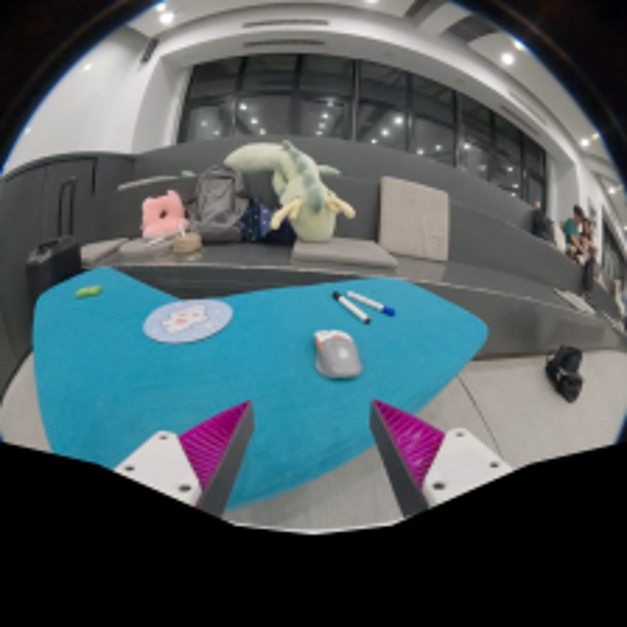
Query: How far is the teal mat near (169, 379) from the grey computer mouse near (337, 351)?
(A) 26.0 cm
(B) 50.2 cm
Result: A
Query: How far is point (331, 505) from the plush toy near (298, 191)?
(A) 120.3 cm
(B) 81.7 cm
Result: A
Query: How far is the round silver disc near (188, 323) from point (337, 205)?
(A) 84.0 cm
(B) 156.6 cm
Result: A
